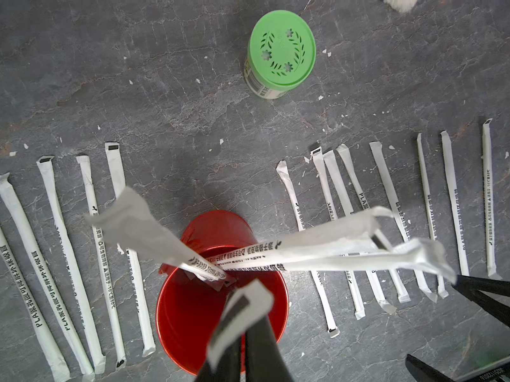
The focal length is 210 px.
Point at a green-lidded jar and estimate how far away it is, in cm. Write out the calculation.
Location: (281, 56)
Endpoints: (247, 47), (313, 64)
Size in pixels = √((313 - 247)² + (64 - 47)²) = 68 px
Real size ≈ 6.7 cm
Depth = focal length · real size / size in pixels = 210 · 6.7 / 68 = 20.7 cm
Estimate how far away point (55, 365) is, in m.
0.24
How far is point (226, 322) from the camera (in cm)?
7.5
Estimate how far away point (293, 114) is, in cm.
26.7
